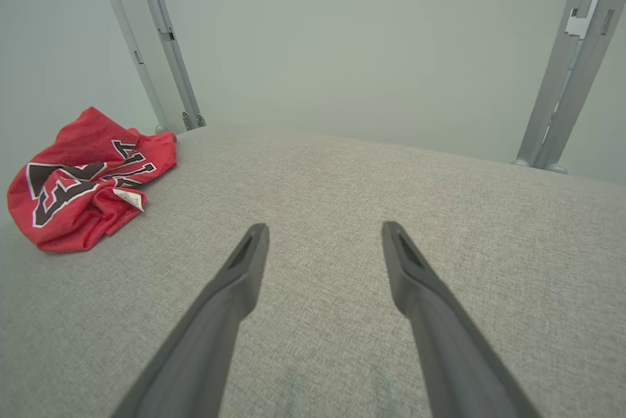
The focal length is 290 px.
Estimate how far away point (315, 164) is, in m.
0.353
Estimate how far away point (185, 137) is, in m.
0.504
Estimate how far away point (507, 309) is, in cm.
17.5
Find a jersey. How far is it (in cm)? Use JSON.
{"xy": [83, 191], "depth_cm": 27.2}
